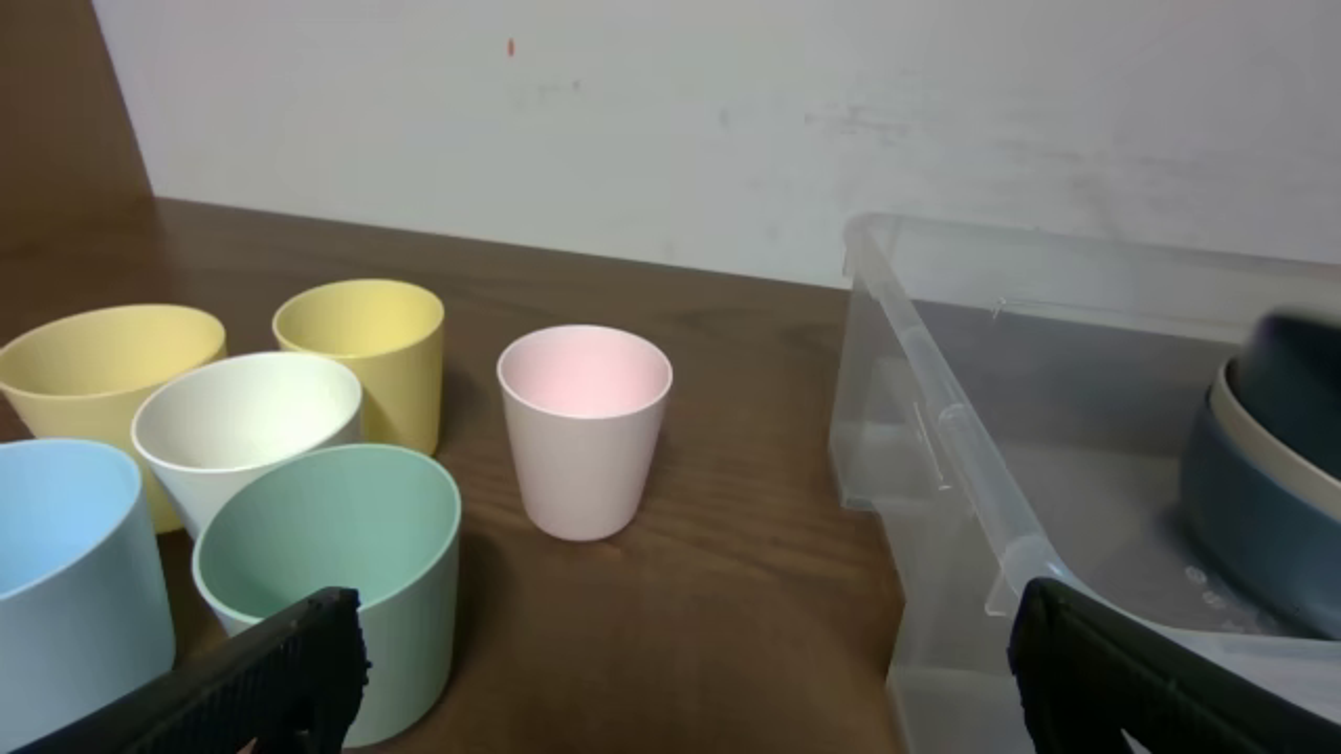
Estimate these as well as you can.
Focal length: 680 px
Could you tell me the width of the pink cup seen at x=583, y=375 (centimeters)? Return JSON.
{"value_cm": 6.7}
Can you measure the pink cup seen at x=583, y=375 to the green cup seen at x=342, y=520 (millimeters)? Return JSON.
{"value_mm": 130}
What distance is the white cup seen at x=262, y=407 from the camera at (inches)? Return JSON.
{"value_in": 11.5}
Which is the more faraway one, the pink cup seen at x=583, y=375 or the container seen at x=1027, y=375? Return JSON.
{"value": "container"}
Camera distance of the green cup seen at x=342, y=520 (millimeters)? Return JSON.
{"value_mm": 254}
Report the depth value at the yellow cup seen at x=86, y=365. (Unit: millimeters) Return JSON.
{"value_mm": 303}
